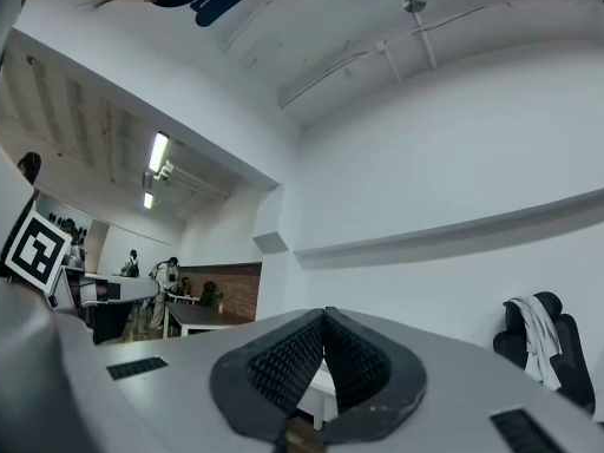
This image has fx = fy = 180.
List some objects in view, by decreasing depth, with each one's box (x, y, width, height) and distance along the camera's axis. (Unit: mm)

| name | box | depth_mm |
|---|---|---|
| black office chair | [198, 281, 19, 26] | 2602 |
| dark table | [163, 303, 91, 36] | 1384 |

